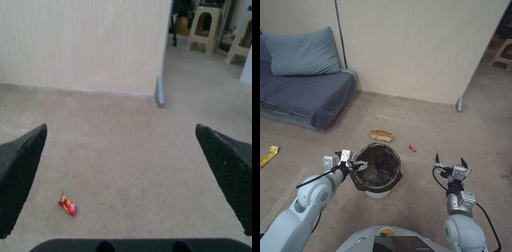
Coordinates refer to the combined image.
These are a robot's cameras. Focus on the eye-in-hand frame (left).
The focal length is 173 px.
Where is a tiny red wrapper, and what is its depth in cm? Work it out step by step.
Pixel: (68, 204)
Edges: (60, 197), (76, 213)
Span in the image = √((76 − 60)² + (213 − 197)²) = 23 px
True span ≈ 6.8 cm
Distance = focal length × true span / span in the image = 173 × 6.8 / 23 = 51.1 cm
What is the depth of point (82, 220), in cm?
48.7
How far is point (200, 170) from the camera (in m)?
0.660
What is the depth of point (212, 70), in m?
1.764
